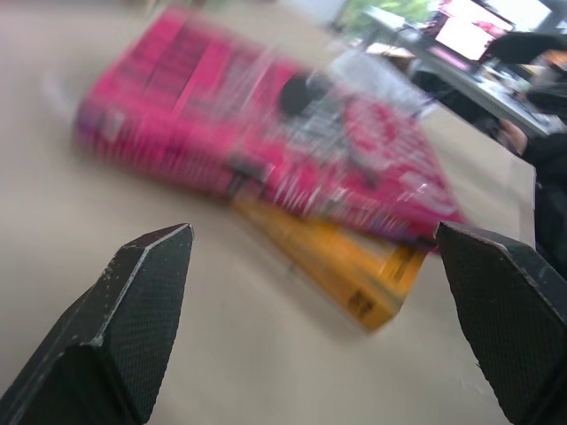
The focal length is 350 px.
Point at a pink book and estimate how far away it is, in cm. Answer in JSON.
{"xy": [186, 110], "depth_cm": 18.7}
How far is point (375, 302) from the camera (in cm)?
19.1
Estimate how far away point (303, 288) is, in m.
0.20
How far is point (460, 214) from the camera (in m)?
0.23
